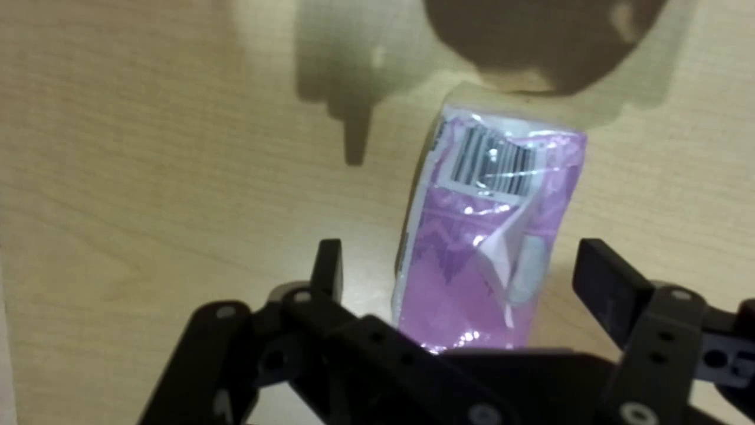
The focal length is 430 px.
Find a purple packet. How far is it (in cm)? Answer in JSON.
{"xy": [502, 169], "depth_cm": 17.6}
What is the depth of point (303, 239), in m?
0.21
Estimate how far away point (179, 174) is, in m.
0.20
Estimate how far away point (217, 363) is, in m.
0.09
